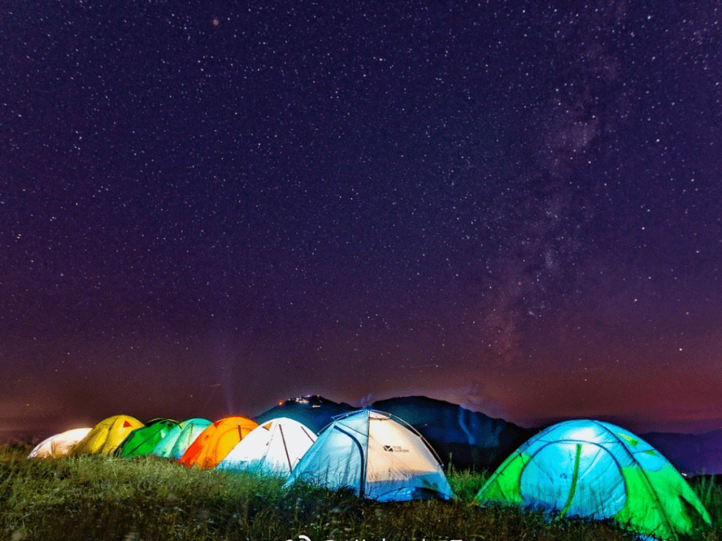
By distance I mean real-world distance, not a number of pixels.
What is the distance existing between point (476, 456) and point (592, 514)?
78.8 feet

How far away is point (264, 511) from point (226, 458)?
7581 millimetres

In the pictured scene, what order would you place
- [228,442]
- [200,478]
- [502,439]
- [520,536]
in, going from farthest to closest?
1. [502,439]
2. [228,442]
3. [200,478]
4. [520,536]

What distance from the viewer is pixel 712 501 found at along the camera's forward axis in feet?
27.6

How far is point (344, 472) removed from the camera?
8896mm

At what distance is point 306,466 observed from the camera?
939 centimetres

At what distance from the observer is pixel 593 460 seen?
836 centimetres

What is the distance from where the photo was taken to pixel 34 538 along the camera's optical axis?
442 centimetres

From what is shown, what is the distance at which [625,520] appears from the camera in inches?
295

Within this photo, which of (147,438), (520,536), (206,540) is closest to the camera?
(206,540)

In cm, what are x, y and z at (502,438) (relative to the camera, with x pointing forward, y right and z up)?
(4894, 1427, -1734)

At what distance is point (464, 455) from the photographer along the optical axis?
1045 inches

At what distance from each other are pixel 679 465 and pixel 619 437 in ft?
4.21

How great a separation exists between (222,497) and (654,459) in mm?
7061

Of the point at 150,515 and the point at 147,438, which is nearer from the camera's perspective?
the point at 150,515

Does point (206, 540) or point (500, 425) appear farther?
point (500, 425)

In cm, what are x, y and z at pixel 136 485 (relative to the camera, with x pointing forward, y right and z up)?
(728, -352, -340)

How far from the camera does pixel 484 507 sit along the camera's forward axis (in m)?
7.33

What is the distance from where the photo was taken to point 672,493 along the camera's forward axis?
7.87 meters

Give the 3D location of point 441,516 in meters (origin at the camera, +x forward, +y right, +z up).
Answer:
(5.84, 0.97, -3.03)

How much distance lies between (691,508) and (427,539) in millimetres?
5377

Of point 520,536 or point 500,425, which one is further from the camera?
point 500,425

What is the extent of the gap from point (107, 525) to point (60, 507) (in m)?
1.54
